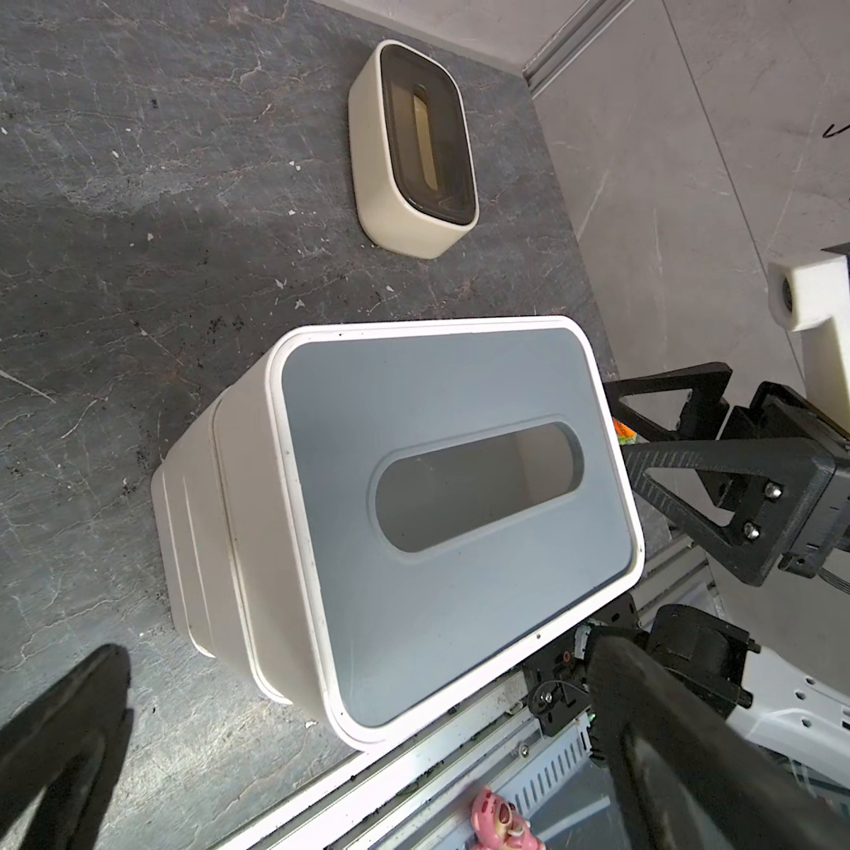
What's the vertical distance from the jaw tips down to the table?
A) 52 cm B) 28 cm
B

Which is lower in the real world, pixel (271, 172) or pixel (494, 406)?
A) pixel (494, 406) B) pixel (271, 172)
B

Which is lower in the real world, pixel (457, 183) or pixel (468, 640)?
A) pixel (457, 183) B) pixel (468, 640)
A

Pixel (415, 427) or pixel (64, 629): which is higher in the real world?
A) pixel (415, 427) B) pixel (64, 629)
A

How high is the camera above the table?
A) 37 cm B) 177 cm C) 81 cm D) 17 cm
A

